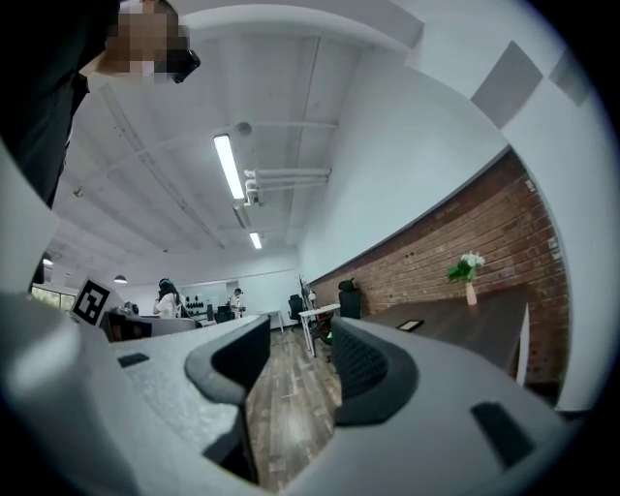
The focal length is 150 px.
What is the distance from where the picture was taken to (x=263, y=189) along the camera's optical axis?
2.17 m

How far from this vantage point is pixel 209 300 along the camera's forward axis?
14.630 feet

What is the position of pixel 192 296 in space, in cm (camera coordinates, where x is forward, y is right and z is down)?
(440.2, -402.7, 176.5)

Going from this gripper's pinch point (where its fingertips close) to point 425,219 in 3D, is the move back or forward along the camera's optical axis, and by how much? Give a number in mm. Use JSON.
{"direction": "forward", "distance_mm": 873}

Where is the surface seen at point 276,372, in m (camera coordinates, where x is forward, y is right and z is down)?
(1.821, -0.420, 1.895)

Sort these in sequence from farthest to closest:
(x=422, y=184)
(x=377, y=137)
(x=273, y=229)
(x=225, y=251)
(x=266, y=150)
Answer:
(x=225, y=251)
(x=273, y=229)
(x=266, y=150)
(x=377, y=137)
(x=422, y=184)

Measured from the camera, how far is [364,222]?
1.59m

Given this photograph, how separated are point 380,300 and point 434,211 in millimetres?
1226

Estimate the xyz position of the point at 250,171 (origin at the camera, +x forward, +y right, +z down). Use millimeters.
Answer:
(1838, -745, -1054)

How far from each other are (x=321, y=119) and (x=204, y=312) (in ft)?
19.91

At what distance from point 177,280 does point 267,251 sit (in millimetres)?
3592

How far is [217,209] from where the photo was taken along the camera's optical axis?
3213mm

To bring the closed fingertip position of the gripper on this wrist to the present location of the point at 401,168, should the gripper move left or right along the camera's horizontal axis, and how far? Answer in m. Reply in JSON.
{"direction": "right", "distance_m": 0.784}

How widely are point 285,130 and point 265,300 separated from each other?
15.507 ft

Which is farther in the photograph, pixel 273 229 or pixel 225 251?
pixel 225 251

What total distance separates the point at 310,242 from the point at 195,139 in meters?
3.32

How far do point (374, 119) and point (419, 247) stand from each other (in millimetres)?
1259

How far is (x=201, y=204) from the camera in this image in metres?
2.88

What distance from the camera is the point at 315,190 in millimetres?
2944

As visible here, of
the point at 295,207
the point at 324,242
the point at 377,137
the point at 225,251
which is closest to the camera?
the point at 377,137

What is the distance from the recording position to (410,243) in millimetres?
1174

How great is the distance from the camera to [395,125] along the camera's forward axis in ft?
2.86

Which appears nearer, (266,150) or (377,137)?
(377,137)

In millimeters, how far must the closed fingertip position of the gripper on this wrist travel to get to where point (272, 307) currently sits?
5149

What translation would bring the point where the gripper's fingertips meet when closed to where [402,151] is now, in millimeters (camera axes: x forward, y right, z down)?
(798, 777, -810)

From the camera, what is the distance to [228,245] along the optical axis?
513.7cm

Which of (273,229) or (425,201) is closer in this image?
(425,201)
